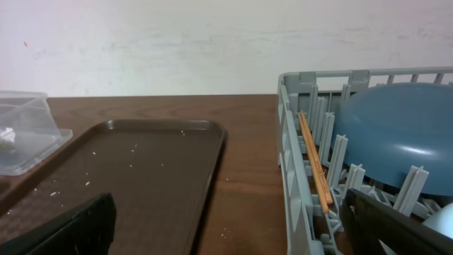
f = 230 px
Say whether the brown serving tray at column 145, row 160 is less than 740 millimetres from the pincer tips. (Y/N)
Y

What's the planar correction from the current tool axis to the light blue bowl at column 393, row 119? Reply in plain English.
The sideways and vertical offset from the gripper's axis to the light blue bowl at column 393, row 119 is 201 millimetres right and 34 millimetres down.

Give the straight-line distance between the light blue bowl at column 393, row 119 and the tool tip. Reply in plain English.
The straight-line distance between the gripper tips and the light blue bowl is 273 millimetres.

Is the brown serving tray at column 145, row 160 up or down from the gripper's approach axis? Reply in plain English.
To aim directly at the brown serving tray at column 145, row 160, the end effector must shift, in its own frame, down.

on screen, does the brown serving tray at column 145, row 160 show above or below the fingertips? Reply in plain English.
The brown serving tray at column 145, row 160 appears above the fingertips in the image.

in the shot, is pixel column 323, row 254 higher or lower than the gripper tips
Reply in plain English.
Pixel column 323, row 254 is lower in the shot.

